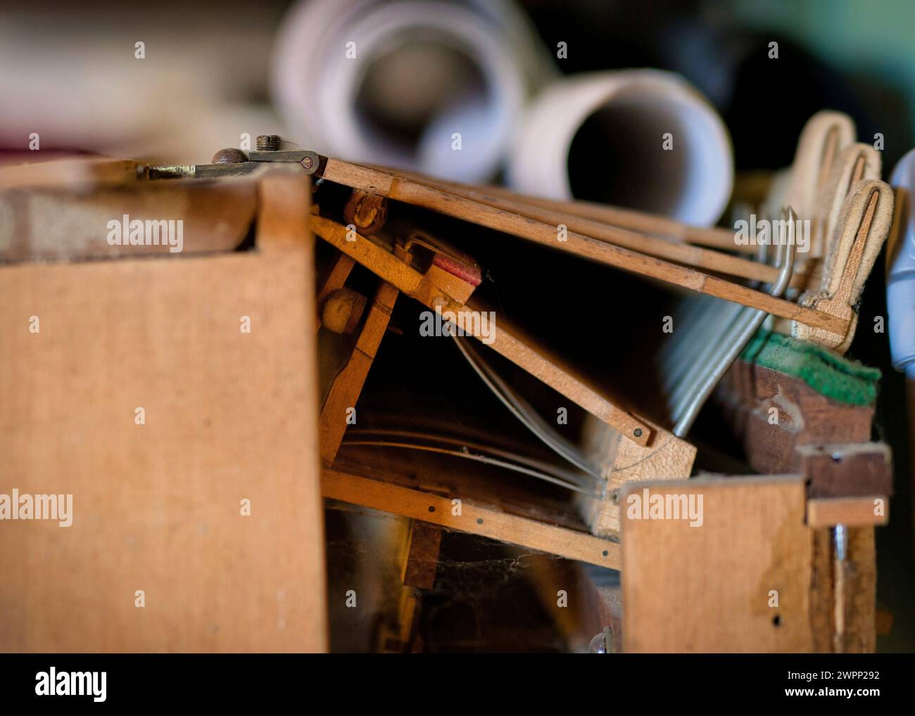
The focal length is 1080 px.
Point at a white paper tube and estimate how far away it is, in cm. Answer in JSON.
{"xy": [625, 145], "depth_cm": 32.6}
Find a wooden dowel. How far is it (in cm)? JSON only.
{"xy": [572, 243], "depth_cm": 25.7}
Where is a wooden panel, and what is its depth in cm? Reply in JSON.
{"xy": [719, 570], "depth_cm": 23.7}
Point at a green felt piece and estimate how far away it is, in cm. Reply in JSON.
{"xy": [815, 368], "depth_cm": 25.3}
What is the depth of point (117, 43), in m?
0.322
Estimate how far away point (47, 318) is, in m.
0.230
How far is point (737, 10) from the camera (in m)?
0.334
